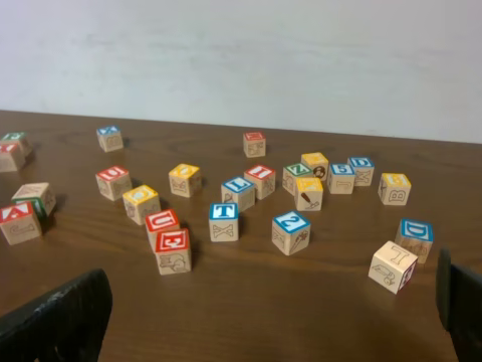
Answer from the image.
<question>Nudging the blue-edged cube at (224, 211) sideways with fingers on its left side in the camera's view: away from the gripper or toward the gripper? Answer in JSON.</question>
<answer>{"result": "toward the gripper"}</answer>
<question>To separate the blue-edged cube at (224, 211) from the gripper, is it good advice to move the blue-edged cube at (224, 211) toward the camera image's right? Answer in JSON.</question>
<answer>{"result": "no"}</answer>
